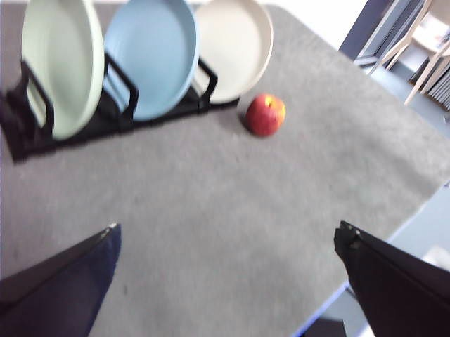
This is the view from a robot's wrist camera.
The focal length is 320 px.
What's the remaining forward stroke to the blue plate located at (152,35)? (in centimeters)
Around 42 cm forward.
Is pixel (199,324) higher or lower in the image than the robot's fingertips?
Pixel (199,324) is lower in the image.
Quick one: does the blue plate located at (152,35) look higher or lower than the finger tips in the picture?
In the picture, the blue plate located at (152,35) appears higher than the finger tips.
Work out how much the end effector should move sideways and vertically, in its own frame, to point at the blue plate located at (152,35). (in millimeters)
You'd move 119 mm left and 92 mm up.
